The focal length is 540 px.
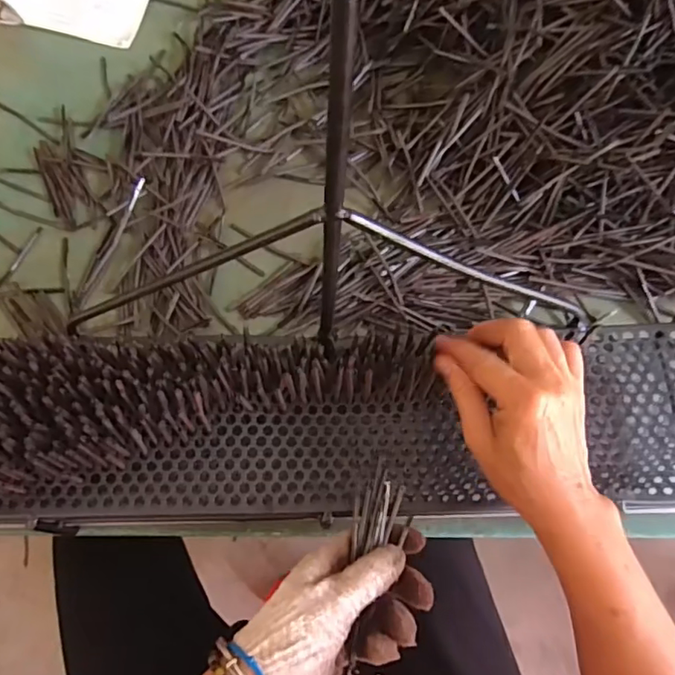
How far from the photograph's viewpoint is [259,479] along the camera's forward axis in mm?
393

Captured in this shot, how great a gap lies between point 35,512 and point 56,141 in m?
0.437

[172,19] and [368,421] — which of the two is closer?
[368,421]

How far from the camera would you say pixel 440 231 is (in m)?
0.577

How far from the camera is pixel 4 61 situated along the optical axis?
25.93 inches

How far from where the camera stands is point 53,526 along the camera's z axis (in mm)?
396

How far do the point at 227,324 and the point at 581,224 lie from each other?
0.359 meters

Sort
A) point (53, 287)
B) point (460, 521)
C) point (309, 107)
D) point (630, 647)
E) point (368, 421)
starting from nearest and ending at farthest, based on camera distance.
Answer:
point (630, 647) < point (368, 421) < point (460, 521) < point (53, 287) < point (309, 107)

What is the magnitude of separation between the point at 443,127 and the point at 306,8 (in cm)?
23.6

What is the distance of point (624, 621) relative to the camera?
30.3 centimetres

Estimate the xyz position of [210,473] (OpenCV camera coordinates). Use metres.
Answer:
(-0.097, 0.103, 0.393)

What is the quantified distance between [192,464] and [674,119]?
0.529 m

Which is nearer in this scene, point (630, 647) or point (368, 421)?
point (630, 647)

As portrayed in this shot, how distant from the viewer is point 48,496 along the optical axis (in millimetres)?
382

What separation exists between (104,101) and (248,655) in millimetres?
607

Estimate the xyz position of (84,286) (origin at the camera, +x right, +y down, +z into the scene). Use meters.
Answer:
(-0.261, -0.050, 0.541)

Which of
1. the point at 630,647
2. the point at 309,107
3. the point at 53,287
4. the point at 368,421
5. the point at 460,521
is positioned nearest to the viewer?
the point at 630,647

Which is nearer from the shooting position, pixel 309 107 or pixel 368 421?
pixel 368 421

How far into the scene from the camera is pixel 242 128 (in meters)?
0.625

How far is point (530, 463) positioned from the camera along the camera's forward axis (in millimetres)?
321

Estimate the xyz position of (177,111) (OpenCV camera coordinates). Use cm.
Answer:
(-18.4, -25.3, 62.1)

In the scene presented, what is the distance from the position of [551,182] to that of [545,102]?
0.087 metres

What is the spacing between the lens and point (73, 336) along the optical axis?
0.428 meters
